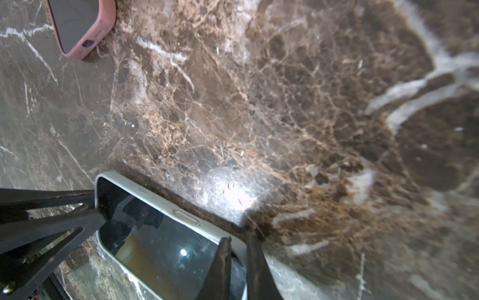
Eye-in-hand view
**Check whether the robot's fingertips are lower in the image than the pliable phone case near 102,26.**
Yes

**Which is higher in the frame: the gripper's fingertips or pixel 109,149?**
Pixel 109,149

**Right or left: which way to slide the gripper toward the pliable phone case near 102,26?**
Left

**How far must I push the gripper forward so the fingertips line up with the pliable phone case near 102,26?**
0.088 meters

